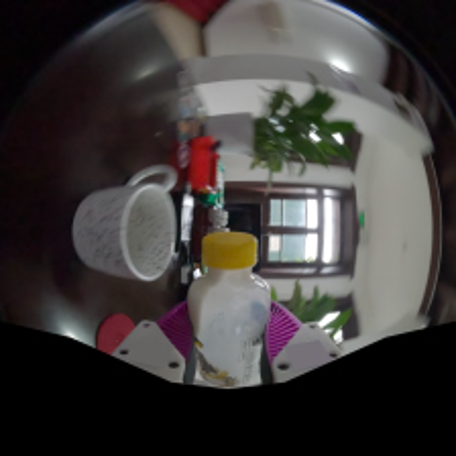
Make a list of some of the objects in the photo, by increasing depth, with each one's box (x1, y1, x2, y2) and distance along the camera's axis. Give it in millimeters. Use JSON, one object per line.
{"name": "red round coaster", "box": [96, 314, 134, 354], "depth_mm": 151}
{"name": "white speckled mug", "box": [73, 165, 177, 281], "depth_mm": 194}
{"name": "clear plastic bottle", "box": [177, 71, 206, 142], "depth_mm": 395}
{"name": "red bottle", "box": [189, 136, 218, 191], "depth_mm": 411}
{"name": "green potted plant", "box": [250, 75, 356, 187], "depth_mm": 457}
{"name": "green potted plant", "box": [271, 281, 352, 340], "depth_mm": 524}

